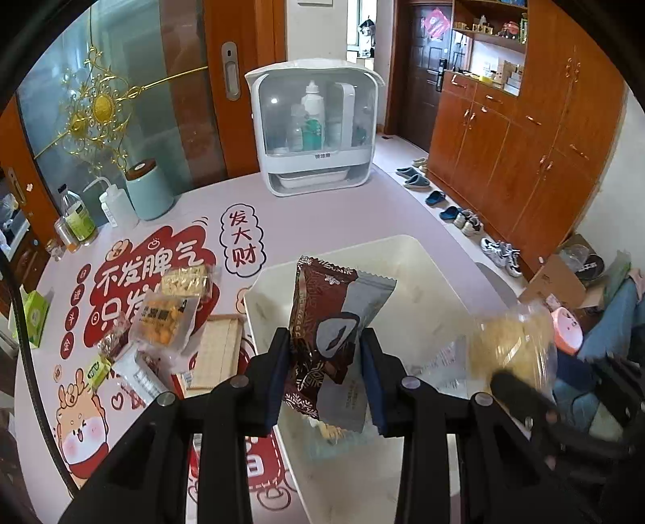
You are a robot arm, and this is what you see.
Input: Estimate depth: the white bin at column 427, row 262. No need to be exact. Answer in a sentence.
Output: I'd estimate 315 mm.
Input: What's the camera depth reading for the white bottle cabinet at column 315, row 129? No need to be exact. Tell me briefly.
Output: Roughly 456 mm.
Input: Is the teal canister at column 147, row 193 less than 700 mm out from the lens?
Output: yes
